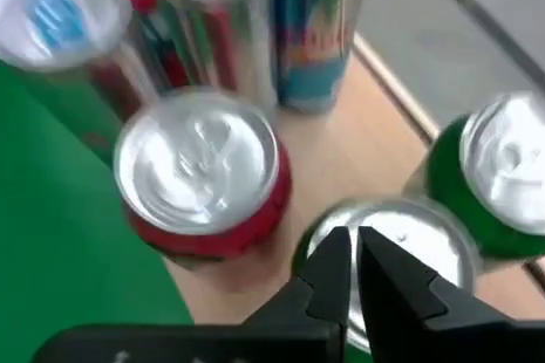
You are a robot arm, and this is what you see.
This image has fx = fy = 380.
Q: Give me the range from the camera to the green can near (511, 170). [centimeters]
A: About 13.7 cm.
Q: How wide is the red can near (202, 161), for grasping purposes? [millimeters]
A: The red can near (202, 161): about 58 mm.
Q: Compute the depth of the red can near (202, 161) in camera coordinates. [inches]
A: Somewhere near 5.1 in.
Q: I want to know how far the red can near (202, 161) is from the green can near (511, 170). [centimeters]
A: It comes to 11.0 cm.
